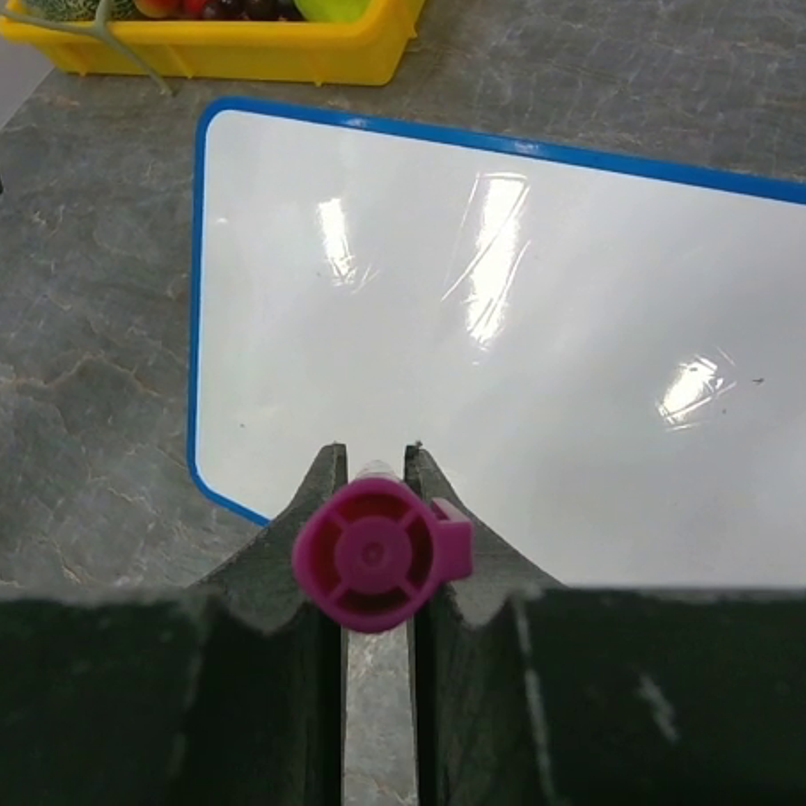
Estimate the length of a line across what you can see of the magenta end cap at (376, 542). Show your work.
Physical span ≈ 1.6 cm
Edge pixels: (339, 490), (421, 604)
Span in pixels = √((421 - 339)² + (604 - 490)²) = 140 px
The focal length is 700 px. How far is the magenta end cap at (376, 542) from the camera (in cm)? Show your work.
Depth = focal length × physical span / span in pixels = 700 × 1.6 / 140 = 8.0 cm
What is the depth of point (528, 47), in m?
0.457
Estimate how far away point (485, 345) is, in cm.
27.6
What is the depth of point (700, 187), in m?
0.223
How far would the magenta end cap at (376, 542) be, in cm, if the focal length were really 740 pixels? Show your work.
Depth = focal length × physical span / span in pixels = 740 × 1.6 / 140 = 8.5 cm
